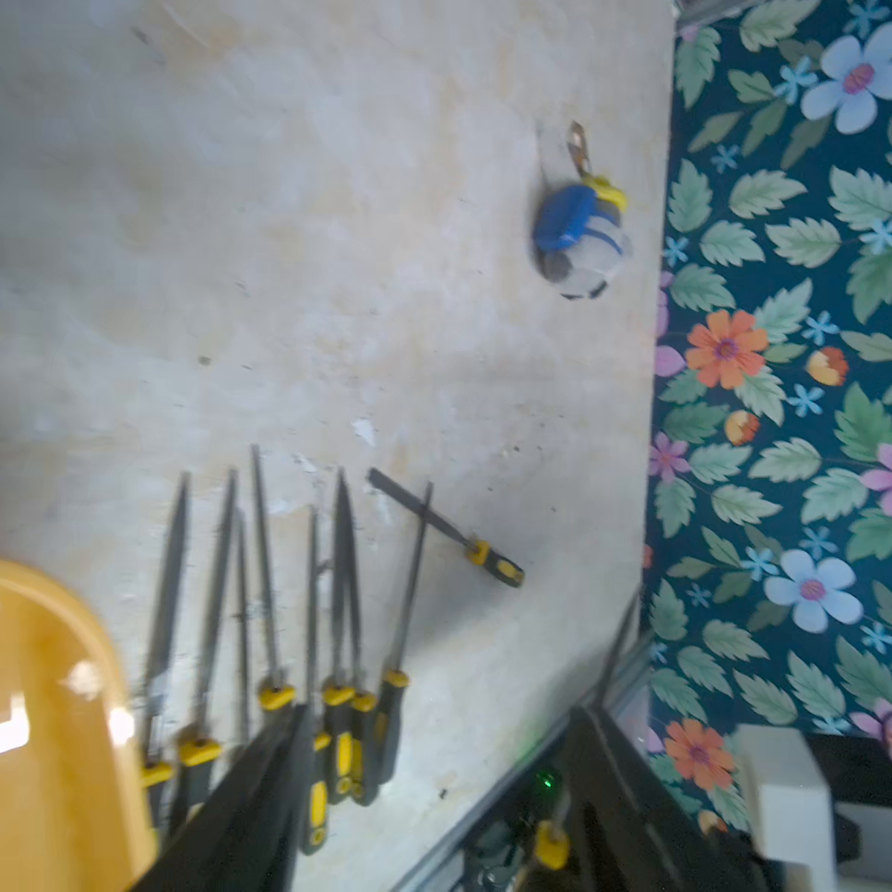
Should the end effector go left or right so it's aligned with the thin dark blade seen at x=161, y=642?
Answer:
Looks like left.
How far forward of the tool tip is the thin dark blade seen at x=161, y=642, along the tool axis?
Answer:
9 centimeters along the approach axis.
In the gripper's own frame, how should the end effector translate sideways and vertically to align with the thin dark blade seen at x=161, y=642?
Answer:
You'd move 13 centimeters to the left and 8 centimeters down.
